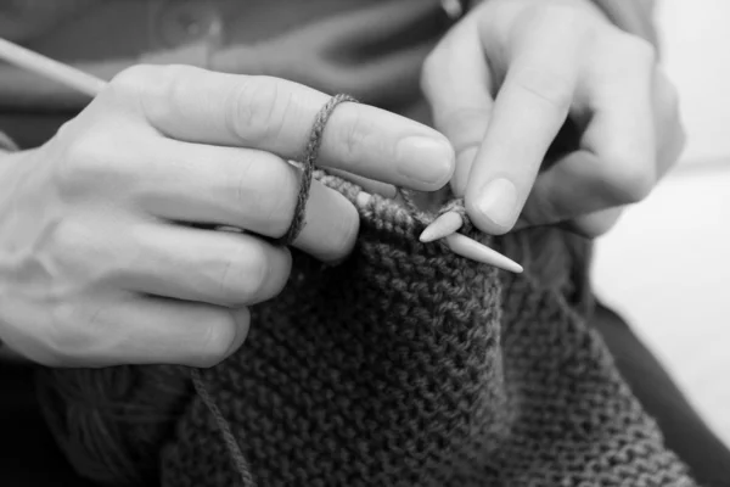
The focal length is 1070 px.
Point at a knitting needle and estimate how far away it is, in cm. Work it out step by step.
Pixel: (467, 247)
Endpoints: (358, 196), (521, 272)
Span in the image = √((521 - 358)² + (272 - 196)²) = 180 px
Physical span ≈ 4.4 cm
Depth = focal length · physical span / span in the image = 1070 · 4.4 / 180 = 26.2 cm
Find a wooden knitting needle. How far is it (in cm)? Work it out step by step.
Pixel: (442, 227)
Endpoints: (421, 239), (460, 217)
Span in the image = √((460 - 421)² + (239 - 217)²) = 45 px
Physical span ≈ 1.1 cm
Depth = focal length · physical span / span in the image = 1070 · 1.1 / 45 = 26.2 cm
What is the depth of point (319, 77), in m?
0.375
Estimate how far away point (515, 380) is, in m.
0.347
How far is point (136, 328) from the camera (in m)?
0.263
